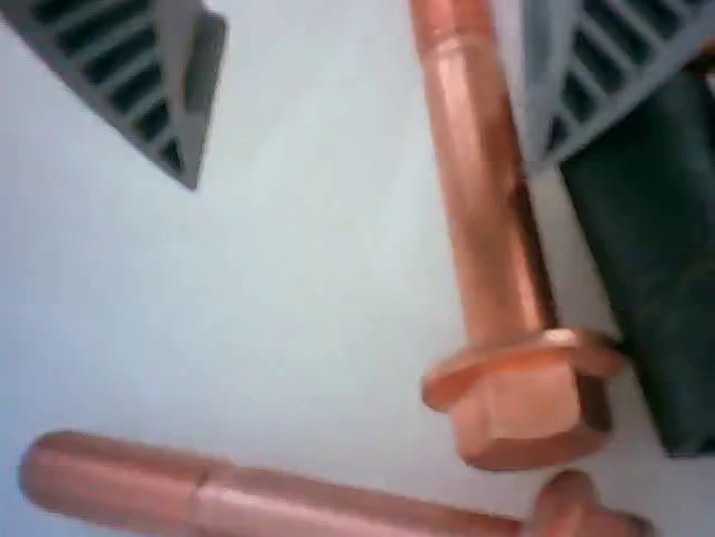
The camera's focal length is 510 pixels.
the spot at x=403, y=199 z-depth:
5 inches
the white sheet at x=314, y=324 distance to camera:
5 inches
the spot at x=415, y=168 depth estimate:
5 inches
est. distance the white sheet at x=314, y=324 to the spot at x=415, y=168:
2 inches
lens-to-spot at x=35, y=401 distance:
5 inches
the spot at x=35, y=401 → the spot at x=312, y=310 length:
3 inches
the spot at x=114, y=380 z-depth:
5 inches
d(the spot at x=152, y=330, the spot at x=403, y=199):
3 inches
